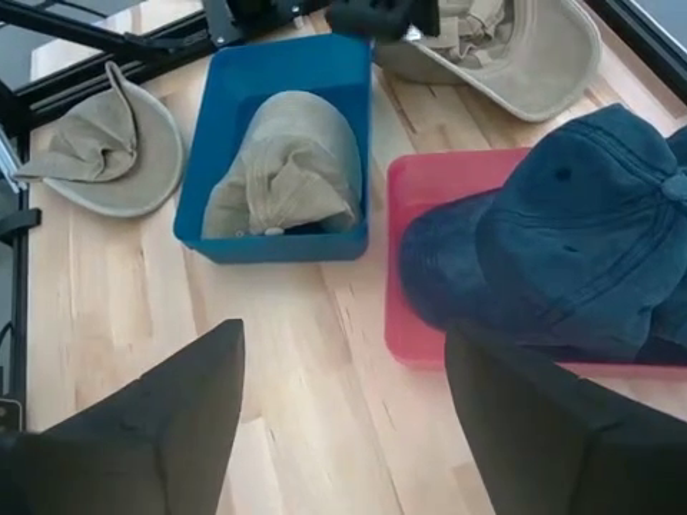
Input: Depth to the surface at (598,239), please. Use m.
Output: 0.319 m.
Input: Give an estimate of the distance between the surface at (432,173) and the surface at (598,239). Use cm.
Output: 15.9 cm.
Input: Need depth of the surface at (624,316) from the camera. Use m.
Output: 0.299 m.
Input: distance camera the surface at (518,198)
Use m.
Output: 0.354 m.
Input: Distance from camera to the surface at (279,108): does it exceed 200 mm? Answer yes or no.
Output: Yes.
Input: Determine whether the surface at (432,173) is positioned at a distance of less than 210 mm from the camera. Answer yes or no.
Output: No.
